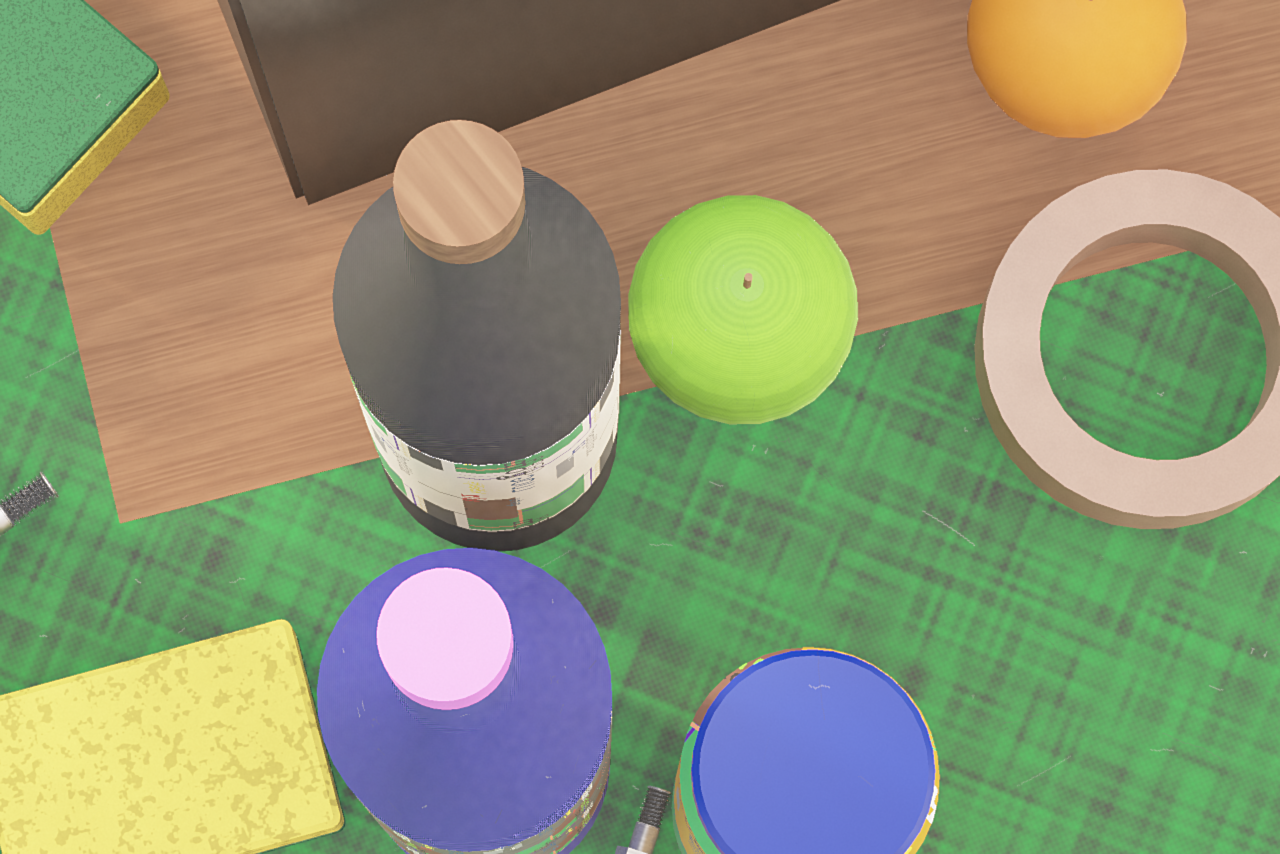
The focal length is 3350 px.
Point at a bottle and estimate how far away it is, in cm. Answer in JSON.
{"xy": [483, 341], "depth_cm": 83.9}
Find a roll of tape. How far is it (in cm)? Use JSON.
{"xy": [1026, 388], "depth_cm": 104.5}
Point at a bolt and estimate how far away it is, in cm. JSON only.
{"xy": [647, 823], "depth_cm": 103.3}
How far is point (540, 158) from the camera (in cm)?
108.3
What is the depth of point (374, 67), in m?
0.971
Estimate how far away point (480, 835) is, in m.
0.853
